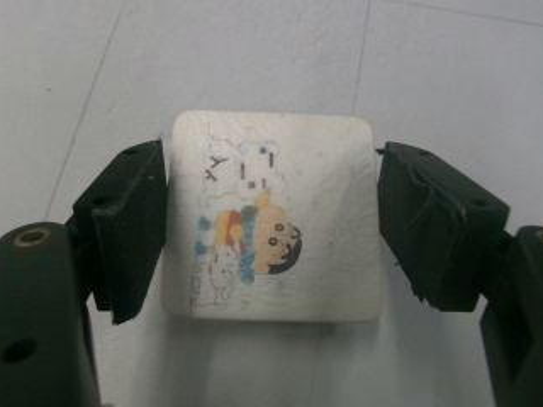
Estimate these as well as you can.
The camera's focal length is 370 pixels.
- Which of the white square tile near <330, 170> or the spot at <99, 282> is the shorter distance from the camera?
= spot at <99, 282>
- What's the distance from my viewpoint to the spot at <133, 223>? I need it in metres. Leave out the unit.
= 0.072
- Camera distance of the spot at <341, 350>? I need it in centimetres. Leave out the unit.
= 10.5
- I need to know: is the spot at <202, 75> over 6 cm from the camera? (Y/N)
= Y
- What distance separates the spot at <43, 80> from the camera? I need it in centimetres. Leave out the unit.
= 12.5
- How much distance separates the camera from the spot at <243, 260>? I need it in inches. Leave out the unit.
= 3.5
